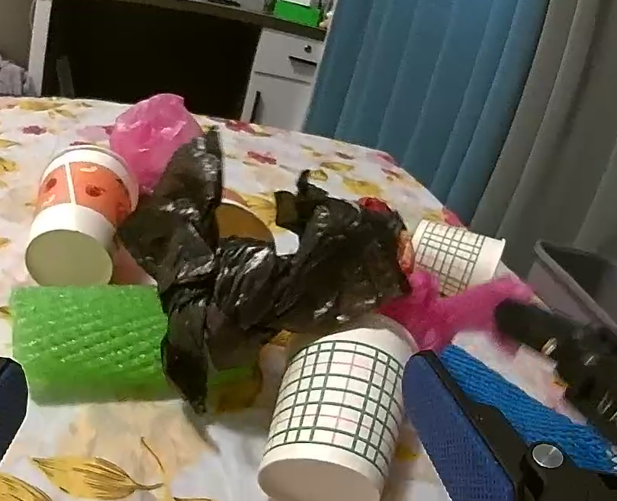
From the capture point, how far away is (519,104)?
0.681 meters

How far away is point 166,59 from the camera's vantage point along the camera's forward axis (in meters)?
1.469

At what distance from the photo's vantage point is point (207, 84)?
1.499 metres

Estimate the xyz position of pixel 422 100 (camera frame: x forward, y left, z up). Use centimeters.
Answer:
(94.1, -25.5, 31.4)

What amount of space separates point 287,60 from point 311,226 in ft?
4.489

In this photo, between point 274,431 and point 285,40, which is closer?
point 274,431

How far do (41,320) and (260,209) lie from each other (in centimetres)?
27.9

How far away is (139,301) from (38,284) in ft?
0.272

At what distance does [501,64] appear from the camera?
68.6 centimetres

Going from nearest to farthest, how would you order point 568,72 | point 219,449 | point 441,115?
point 219,449, point 568,72, point 441,115

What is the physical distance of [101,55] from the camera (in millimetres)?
1462

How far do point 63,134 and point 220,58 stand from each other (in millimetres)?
1103

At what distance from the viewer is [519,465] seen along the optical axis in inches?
2.91

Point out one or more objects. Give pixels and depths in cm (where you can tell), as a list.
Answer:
- green foam net [91,342]
- orange paper cup [80,220]: 23.3 cm
- desk [160,45]: 144.0 cm
- black plastic bag [267,266]: 19.3 cm

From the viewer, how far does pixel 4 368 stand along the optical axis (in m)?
0.088

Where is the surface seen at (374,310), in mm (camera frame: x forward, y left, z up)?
(213, -31, -28)

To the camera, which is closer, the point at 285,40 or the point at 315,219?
the point at 315,219

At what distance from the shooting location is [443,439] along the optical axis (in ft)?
0.317
